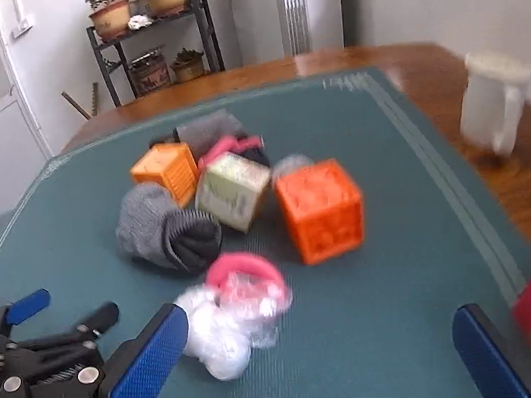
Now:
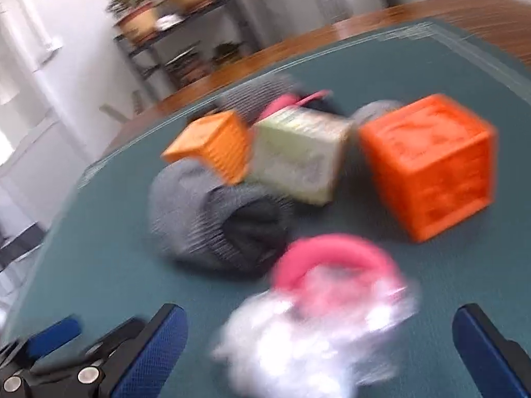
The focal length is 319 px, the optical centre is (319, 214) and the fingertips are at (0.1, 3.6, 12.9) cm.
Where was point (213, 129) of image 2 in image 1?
[171, 159]
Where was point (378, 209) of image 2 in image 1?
[285, 237]
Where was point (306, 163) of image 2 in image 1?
[235, 202]
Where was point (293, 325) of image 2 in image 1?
[216, 307]
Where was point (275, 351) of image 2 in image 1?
[203, 322]
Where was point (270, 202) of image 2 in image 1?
[209, 226]
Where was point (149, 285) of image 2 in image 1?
[112, 274]
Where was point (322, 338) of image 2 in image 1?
[233, 316]
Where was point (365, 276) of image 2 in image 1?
[264, 282]
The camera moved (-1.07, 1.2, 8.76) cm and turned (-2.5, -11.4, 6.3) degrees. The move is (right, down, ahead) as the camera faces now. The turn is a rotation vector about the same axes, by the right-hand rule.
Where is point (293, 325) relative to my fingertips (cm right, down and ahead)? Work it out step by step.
In image 1: (216, 307)
Lens distortion: too large to triangulate
Depth ≈ 13.8 cm
Right of the camera ≈ -1.1 cm
Down from the camera ≈ 5.0 cm
From the fingertips = (right, down, depth) - fingertips = (-1.1, 5.0, 13.8) - (0.1, 3.6, 12.9) = (-1.2, 1.4, 0.9) cm
If I closed now, would that point be between the fingertips? maybe
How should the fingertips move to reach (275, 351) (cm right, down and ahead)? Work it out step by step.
In image 1: (203, 322)
Lens distortion: too large to triangulate
Depth ≈ 12.7 cm
Right of the camera ≈ -1.9 cm
Down from the camera ≈ 5.9 cm
From the fingertips = (right, down, depth) - fingertips = (-1.9, 5.9, 12.7) - (0.1, 3.6, 12.9) = (-2.0, 2.3, -0.2) cm
If I closed now, would that point be between the fingertips? no
